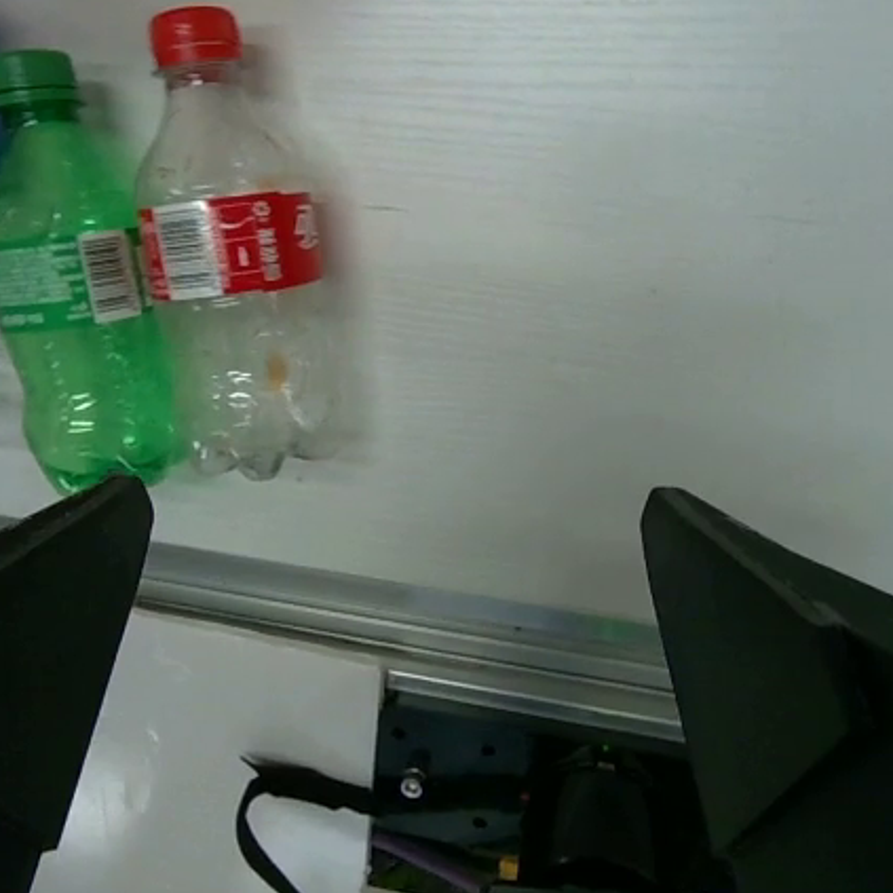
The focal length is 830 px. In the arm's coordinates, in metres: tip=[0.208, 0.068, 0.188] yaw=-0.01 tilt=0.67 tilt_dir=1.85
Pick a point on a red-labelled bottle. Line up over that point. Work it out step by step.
Red-labelled bottle: at (235, 252)
Spot straight below the gripper: (514, 343)
Gap right in the picture ≈ -0.085 m
Gap up in the picture ≈ 0.035 m
Picture right, in the arm's axes = (cos(yaw), sin(yaw)) = (cos(-0.01), sin(-0.01)) = (1.000, -0.010)
Picture up, in the arm's axes = (-sin(yaw), cos(yaw)) = (0.010, 1.000)
Move = gap right * picture right + gap up * picture up = -0.085 * (1.000, -0.010) + 0.035 * (0.010, 1.000) = (-0.085, 0.036) m
Target = tip + move = (0.208, 0.068) + (-0.085, 0.036) = (0.123, 0.104) m
Length of the move = sqrt((-0.085)^2 + 0.036^2) = 0.092 m
Lined up to begin with (within 0.02 m)? 0.092 >= 0.02, so no
